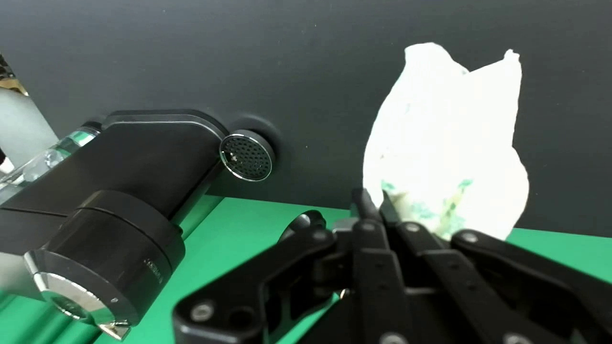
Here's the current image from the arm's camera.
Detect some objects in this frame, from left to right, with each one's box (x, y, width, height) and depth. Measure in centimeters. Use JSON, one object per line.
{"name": "clear plastic bottle", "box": [0, 123, 100, 81], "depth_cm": 61.3}
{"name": "black coffee machine", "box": [0, 110, 228, 229], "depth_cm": 37.2}
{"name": "round black metal strainer", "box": [219, 129, 56, 53], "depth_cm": 55.1}

